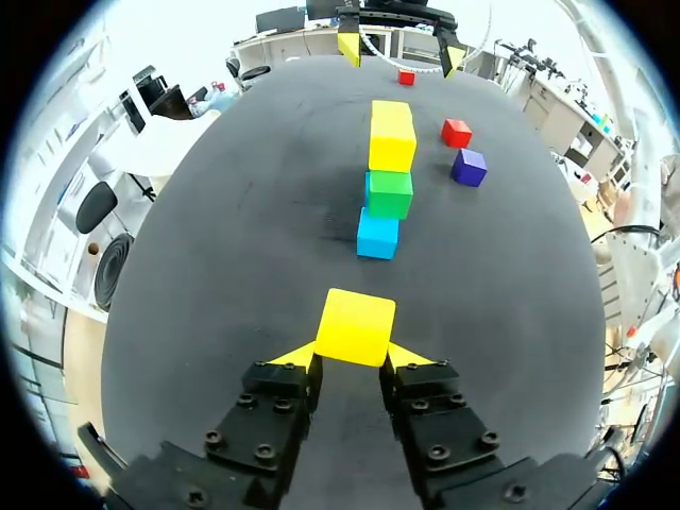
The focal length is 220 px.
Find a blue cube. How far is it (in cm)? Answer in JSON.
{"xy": [378, 233], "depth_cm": 16.7}
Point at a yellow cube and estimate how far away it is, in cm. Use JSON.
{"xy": [355, 326], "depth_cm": 9.5}
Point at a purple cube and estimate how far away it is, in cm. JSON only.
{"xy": [469, 170], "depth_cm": 21.0}
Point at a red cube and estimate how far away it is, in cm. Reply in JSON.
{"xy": [457, 133], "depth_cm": 23.8}
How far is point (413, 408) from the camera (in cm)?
6.1
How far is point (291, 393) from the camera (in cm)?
6.9
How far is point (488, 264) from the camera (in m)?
0.19
